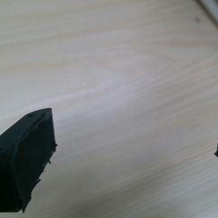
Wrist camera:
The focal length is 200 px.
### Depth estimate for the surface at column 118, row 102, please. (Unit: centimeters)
About 14.5 centimeters.

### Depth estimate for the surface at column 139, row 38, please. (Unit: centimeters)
About 17.7 centimeters.

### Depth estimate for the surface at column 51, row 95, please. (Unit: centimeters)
About 14.3 centimeters.

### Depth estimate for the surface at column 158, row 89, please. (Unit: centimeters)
About 15.3 centimeters.

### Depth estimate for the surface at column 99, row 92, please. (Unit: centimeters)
About 14.7 centimeters.

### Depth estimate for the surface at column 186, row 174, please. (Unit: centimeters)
About 12.4 centimeters.

